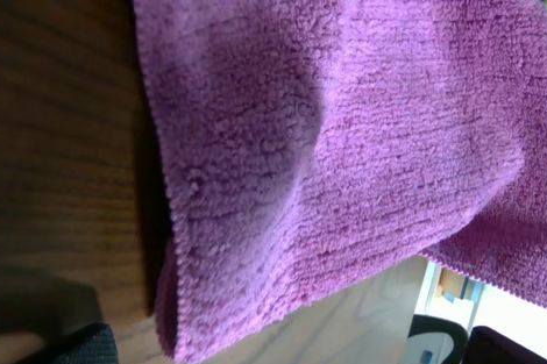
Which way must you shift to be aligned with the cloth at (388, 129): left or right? right
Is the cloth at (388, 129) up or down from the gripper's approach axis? up
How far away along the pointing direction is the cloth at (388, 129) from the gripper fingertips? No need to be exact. 0.08 m
